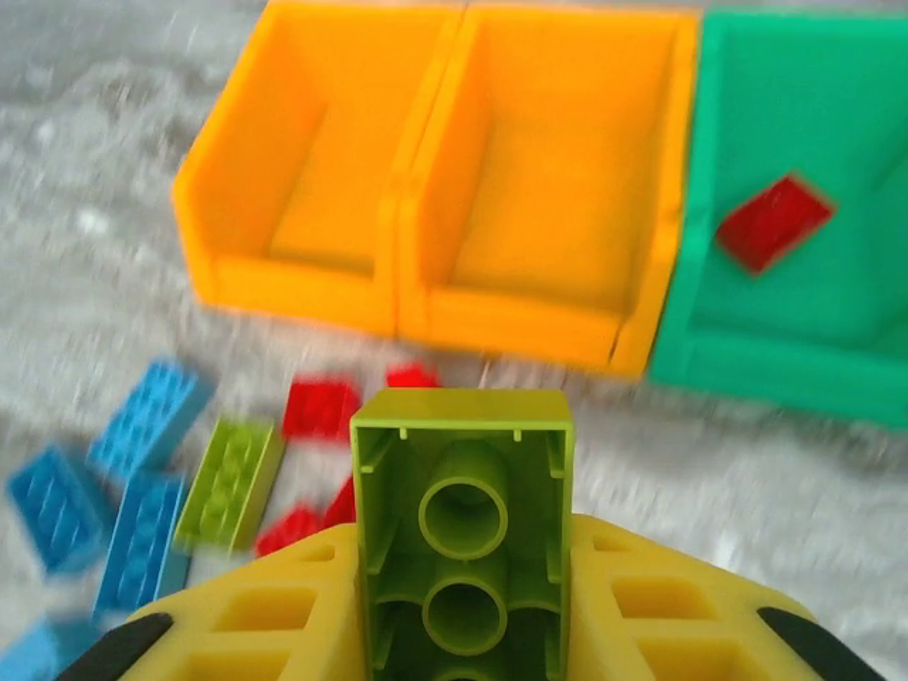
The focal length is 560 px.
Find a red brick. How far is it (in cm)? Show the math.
Pixel: (773, 223)
Endpoints: (753, 197), (793, 248)
Span in the image = sqrt((793 - 753)^2 + (248 - 197)^2) = 65 px
Real span ≈ 3.3 cm
Depth = focal length * real span / span in the image = 560 * 3.3 / 65 = 28.4 cm
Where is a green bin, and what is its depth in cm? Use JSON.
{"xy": [738, 355], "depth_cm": 23.7}
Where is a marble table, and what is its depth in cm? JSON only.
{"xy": [85, 142], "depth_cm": 41.4}
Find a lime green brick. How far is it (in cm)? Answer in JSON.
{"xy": [461, 497], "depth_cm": 9.1}
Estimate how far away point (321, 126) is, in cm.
37.5
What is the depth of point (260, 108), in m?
0.317
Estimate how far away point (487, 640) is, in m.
0.081
